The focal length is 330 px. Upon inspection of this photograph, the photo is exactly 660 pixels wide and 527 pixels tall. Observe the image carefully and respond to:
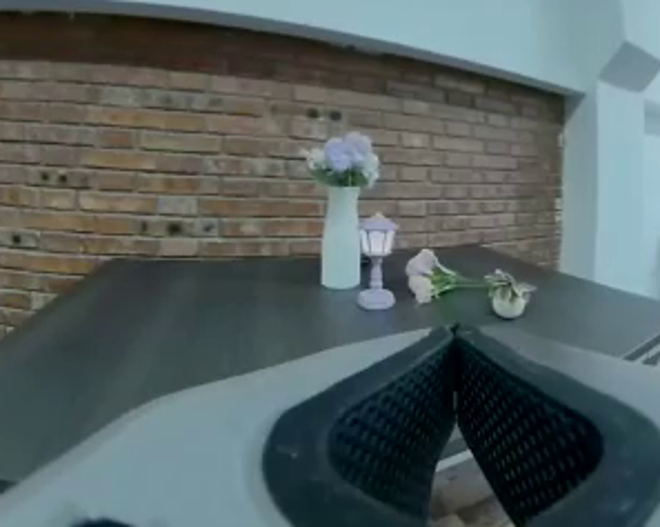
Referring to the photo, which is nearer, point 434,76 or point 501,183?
point 434,76

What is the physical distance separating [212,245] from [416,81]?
834 millimetres

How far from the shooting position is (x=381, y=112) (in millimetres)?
1004

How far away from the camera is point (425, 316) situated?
2.068 ft

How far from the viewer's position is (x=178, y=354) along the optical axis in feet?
1.712

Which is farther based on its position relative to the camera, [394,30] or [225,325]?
[394,30]

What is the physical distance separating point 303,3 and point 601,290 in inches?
42.44

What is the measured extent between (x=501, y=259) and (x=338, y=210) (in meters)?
0.554

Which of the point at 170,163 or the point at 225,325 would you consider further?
the point at 170,163

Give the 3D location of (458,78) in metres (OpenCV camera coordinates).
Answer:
(0.441, -0.656, 1.017)

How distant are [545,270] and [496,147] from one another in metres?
0.556

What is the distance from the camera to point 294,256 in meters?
1.061

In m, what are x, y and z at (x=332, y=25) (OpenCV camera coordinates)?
(-0.031, -0.637, 0.785)

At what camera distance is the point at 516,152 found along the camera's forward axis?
113.8 cm

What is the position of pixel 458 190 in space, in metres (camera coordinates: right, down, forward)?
(0.455, -0.252, 1.126)

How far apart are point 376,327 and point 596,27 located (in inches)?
56.80

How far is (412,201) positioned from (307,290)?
514mm

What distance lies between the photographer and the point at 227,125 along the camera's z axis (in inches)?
36.90

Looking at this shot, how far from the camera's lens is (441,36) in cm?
84.1

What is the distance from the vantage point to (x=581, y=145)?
3.551 ft

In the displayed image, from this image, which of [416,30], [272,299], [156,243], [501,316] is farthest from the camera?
[156,243]

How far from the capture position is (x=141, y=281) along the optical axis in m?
0.807

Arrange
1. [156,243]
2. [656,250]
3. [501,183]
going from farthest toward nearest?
[656,250] → [501,183] → [156,243]
